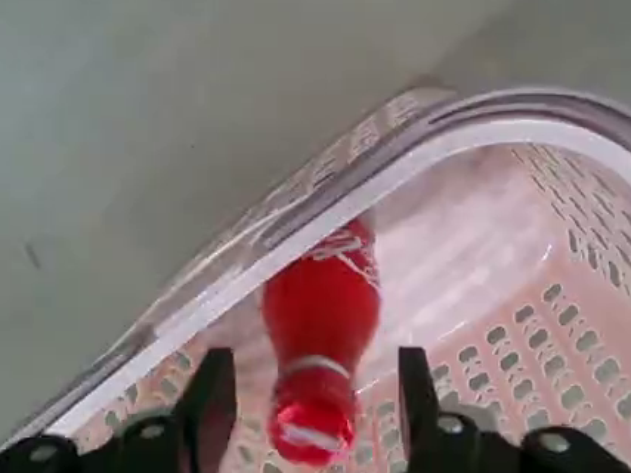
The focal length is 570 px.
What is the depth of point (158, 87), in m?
0.325
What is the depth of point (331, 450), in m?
0.207
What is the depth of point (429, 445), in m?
0.100
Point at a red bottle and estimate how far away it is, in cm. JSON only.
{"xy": [324, 299], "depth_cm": 25.7}
